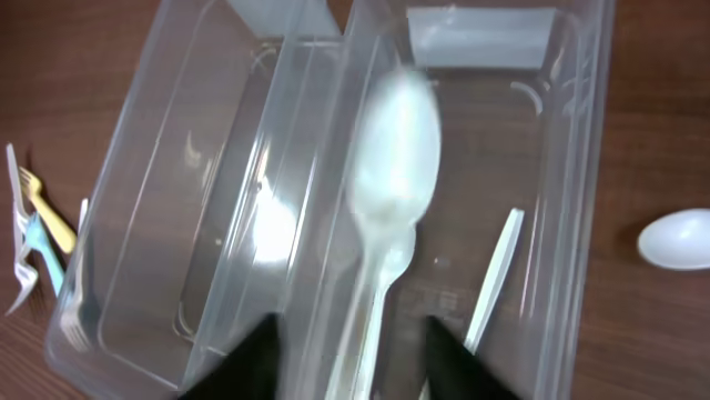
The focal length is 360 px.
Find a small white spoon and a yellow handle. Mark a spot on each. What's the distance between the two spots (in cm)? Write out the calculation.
Small white spoon: at (673, 239), depth ≈ 21.4 cm
Yellow handle: at (60, 231), depth ≈ 39.5 cm
Gap in the image plane ≈ 51.7 cm
Depth gap = 39.5 - 21.4 = 18.1 cm
Straight-line distance = √(gap in the image plane² + depth gap²) = √(51.7² + 18.1²) = 54.8 cm
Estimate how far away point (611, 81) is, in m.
0.247
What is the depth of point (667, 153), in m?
0.226
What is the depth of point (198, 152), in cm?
36.0
